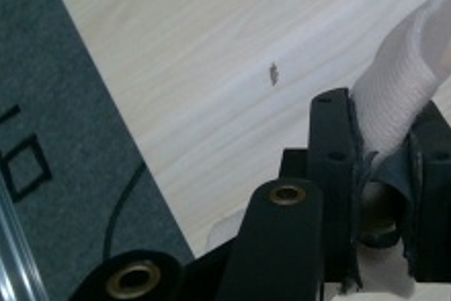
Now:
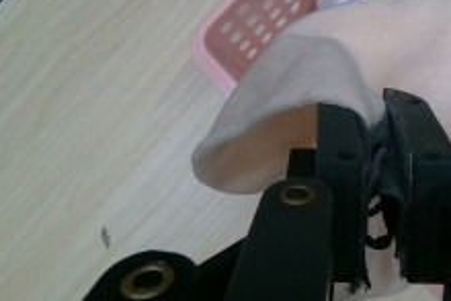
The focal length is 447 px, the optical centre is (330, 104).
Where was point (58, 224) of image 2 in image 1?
[225, 50]
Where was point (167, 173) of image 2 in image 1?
[353, 24]
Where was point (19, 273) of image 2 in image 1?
[176, 89]
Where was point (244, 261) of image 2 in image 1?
on the gripper
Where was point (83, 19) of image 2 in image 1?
out of view
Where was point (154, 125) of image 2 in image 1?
out of view
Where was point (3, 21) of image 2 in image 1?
out of view
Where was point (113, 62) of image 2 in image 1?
out of view
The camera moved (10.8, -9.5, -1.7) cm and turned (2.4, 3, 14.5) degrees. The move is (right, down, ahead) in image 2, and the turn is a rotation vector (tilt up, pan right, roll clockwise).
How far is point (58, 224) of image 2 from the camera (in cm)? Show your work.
In image 1: (225, 50)
Lens distortion: small
Without the rotation = (225, 50) rotated by (-2.4, -3, -14.5) degrees = (193, 99)
Parallax in x = 193 - 58 = 135 px
Pixels from centre = 193 - 330 = -137 px
Depth = (focal length * move right - pixels from centre * move ahead) / parallax = (447 * 10.8 - (-137) * (-1.7)) / 135 = (4827.6 - 232.9) / 135 = 4594.7 / 135 = 34.0 cm
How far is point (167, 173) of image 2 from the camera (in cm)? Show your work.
In image 1: (353, 24)
Lens distortion: small
Without the rotation = (353, 24) rotated by (-2.4, -3, -14.5) degrees = (311, 43)
Parallax in x = 311 - 167 = 144 px
Pixels from centre = 311 - 330 = -19 px
Depth = (focal length * move right - pixels from centre * move ahead) / parallax = (447 * 10.8 - (-19) * (-1.7)) / 144 = (4827.6 - 32.3) / 144 = 4795.3 / 144 = 33.3 cm
